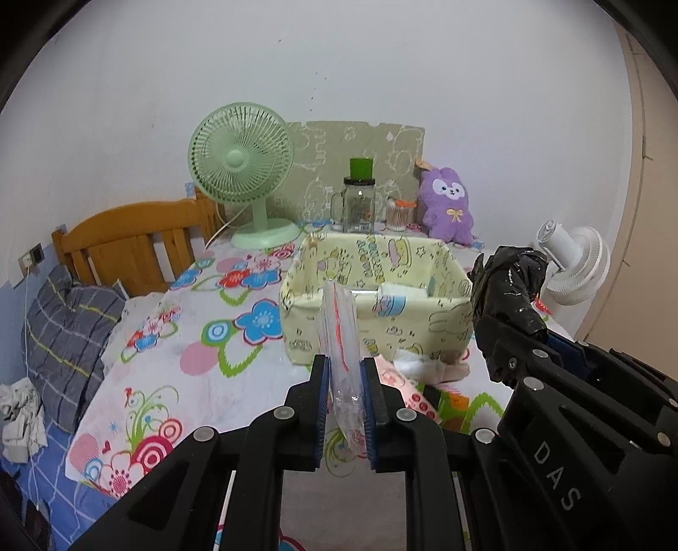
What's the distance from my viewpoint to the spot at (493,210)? 68.4 cm.
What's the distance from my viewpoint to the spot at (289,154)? 43.5 cm.
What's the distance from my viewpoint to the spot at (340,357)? 12.3 cm.
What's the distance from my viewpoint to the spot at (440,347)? 25.4 cm.
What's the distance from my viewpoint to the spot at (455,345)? 25.3 cm.
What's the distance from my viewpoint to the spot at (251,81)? 47.0 cm.
